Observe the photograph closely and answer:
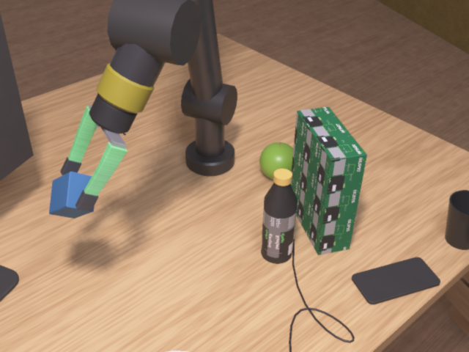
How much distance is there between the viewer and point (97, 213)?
1.143 m

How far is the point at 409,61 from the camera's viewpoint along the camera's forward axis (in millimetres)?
3848

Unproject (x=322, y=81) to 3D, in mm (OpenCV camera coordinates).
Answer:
(545, -590, 3603)

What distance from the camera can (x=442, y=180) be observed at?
1.250m

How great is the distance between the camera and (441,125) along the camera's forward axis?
10.507 ft

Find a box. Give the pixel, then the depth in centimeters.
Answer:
[326,179], 96.4 centimeters

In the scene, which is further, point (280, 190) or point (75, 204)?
point (280, 190)

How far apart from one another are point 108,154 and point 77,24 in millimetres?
3798

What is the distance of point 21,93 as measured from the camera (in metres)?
3.417

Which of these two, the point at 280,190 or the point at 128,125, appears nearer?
the point at 128,125

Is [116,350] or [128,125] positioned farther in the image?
[116,350]

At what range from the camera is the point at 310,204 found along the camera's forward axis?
1.058 metres

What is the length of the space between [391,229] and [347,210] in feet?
0.517

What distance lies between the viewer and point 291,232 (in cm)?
100.6

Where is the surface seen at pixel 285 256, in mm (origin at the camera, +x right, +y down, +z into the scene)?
(91, 143, 1034)

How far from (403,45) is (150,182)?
325.9cm

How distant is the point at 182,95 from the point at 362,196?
1.388 feet

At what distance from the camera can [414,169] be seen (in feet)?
4.193
